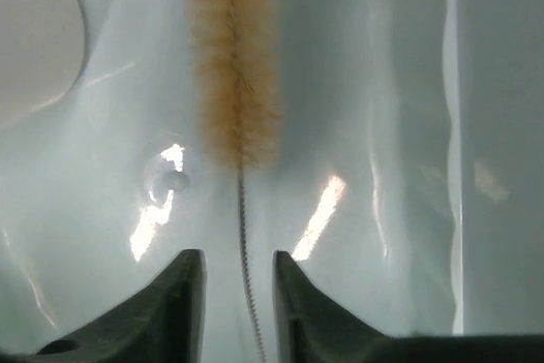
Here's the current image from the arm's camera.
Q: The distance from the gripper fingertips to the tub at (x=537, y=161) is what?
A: about 11.9 centimetres
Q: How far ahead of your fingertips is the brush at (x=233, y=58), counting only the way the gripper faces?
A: about 5.3 centimetres
